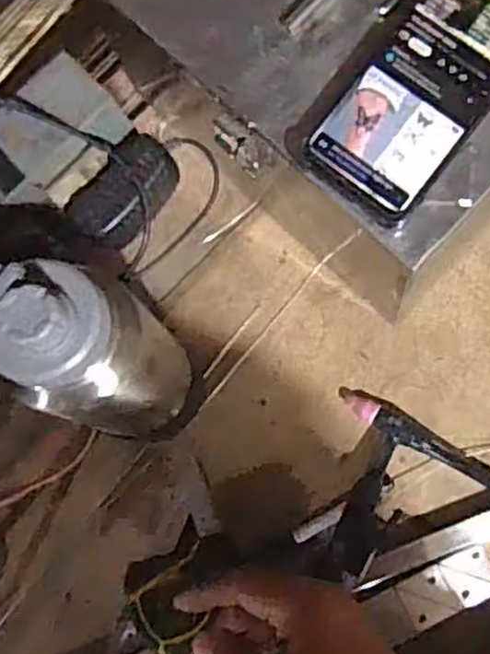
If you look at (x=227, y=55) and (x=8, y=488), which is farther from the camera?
(x=8, y=488)

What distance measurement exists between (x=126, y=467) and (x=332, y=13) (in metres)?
0.388

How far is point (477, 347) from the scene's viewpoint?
60.7cm

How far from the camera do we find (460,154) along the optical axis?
16.69 inches

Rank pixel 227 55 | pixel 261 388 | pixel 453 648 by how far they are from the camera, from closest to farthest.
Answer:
pixel 227 55, pixel 453 648, pixel 261 388

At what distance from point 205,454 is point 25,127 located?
0.286 m

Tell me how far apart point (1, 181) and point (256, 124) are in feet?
0.551

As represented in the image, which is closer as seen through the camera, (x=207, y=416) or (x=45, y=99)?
(x=45, y=99)

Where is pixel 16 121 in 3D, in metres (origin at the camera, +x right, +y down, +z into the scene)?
(-0.139, -0.129, 0.494)

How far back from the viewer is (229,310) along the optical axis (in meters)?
0.653

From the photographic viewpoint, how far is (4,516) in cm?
64.4

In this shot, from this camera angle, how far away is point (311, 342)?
0.633m

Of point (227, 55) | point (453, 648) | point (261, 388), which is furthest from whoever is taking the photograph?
point (261, 388)

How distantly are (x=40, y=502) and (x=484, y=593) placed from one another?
372 mm

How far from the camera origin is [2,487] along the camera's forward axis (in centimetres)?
64.8

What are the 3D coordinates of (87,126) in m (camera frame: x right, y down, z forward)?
(-0.098, -0.129, 0.503)

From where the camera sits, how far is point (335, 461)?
0.603 metres

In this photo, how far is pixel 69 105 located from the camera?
0.501 meters

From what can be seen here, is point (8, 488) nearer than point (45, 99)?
No

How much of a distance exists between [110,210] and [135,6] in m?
0.128

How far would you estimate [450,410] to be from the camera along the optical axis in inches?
23.58

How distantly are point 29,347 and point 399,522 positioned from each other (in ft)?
1.073

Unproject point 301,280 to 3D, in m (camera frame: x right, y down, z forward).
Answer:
(0.052, -0.040, 0.645)
